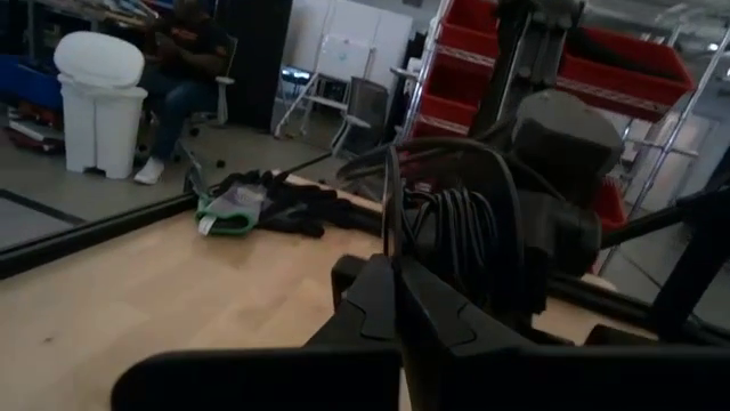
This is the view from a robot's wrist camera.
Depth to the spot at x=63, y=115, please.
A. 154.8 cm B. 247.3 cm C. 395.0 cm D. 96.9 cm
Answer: B
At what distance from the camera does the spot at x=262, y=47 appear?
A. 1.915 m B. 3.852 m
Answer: B
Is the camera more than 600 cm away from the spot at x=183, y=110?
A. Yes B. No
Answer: B
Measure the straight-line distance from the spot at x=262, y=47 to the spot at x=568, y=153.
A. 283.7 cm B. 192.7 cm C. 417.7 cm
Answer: C
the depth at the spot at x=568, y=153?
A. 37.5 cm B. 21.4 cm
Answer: B
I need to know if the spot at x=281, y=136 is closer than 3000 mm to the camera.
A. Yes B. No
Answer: B
